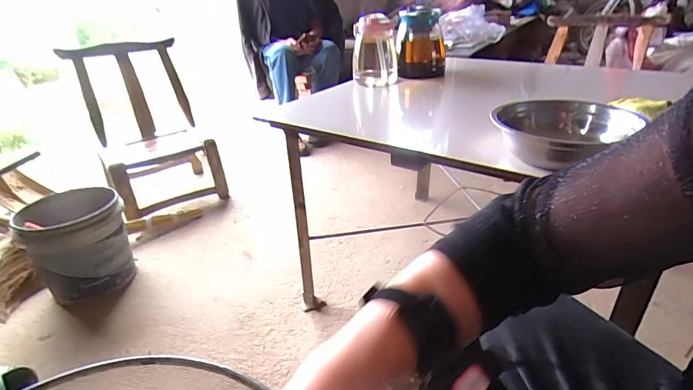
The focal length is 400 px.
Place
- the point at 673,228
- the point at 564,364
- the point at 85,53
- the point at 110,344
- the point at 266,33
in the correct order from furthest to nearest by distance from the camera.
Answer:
the point at 266,33 > the point at 85,53 > the point at 110,344 > the point at 564,364 > the point at 673,228

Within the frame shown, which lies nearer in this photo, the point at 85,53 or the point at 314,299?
the point at 314,299

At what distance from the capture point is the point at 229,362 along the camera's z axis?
3.199ft

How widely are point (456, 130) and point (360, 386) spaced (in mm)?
1295

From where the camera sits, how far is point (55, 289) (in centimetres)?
114.2

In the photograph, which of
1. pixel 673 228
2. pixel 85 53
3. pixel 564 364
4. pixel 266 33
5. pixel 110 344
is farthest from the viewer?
pixel 266 33

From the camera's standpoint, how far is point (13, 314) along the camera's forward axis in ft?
3.752

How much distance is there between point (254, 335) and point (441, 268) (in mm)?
857

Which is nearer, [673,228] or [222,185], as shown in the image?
[673,228]

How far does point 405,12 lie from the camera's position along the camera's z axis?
104.2cm

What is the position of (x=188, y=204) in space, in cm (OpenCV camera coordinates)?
(-64.8, 4.0, 164.5)

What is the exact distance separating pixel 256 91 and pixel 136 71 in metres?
0.793

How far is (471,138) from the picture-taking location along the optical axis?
1533mm

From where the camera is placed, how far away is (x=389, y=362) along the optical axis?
0.268 m

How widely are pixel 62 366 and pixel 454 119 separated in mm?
1306

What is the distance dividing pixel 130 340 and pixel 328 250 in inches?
25.07

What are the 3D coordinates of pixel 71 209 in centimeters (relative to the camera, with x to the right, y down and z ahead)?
(-79.9, 4.1, 116.9)

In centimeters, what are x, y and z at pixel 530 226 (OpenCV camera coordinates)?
(14.0, 2.4, 30.6)

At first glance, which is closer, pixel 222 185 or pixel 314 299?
pixel 314 299

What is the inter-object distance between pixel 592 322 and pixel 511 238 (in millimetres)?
187

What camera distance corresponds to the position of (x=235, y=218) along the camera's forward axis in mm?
1548

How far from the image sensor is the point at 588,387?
0.399 metres

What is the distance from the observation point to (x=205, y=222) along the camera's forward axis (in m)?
1.589
